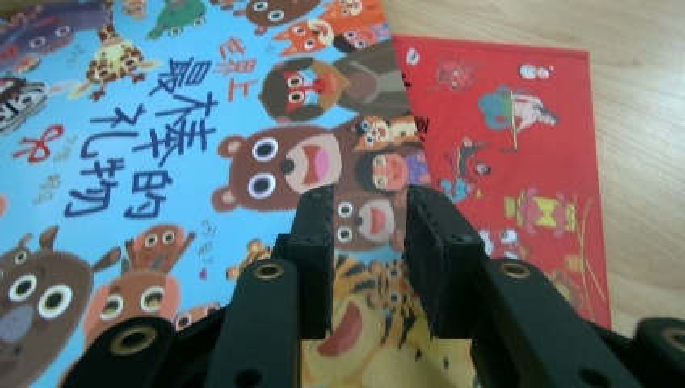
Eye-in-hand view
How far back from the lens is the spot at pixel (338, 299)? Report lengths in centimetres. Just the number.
11.3
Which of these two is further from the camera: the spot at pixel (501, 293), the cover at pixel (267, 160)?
cover at pixel (267, 160)
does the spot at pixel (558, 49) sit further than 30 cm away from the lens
No
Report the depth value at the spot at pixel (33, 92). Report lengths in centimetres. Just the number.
19.0
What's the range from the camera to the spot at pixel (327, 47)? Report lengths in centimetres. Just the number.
18.1
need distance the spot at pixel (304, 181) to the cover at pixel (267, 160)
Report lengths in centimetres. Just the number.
2.0
